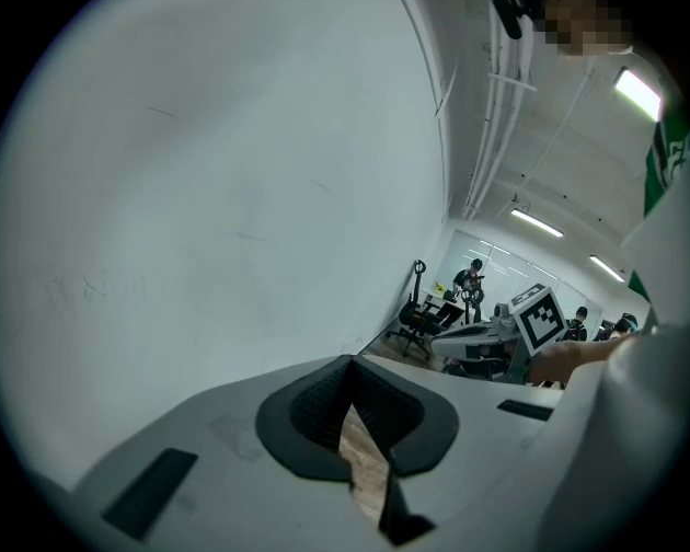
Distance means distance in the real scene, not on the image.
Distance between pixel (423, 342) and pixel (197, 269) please Around 251.7 cm
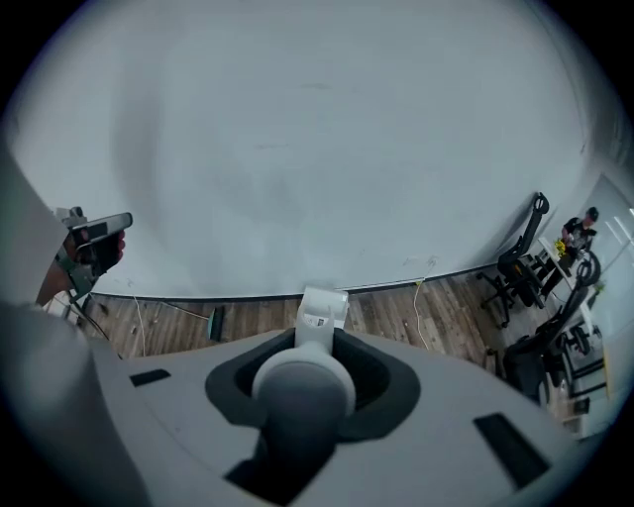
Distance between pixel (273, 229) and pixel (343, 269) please Around 47.8 cm
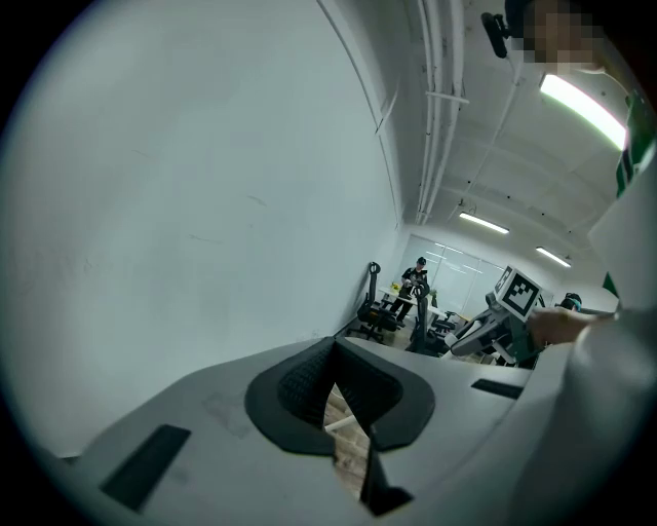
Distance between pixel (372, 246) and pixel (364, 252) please Around 24.4 cm
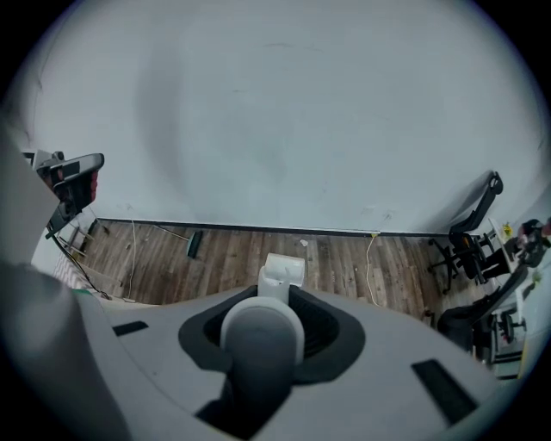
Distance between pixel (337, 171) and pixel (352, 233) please Around 68.2 cm
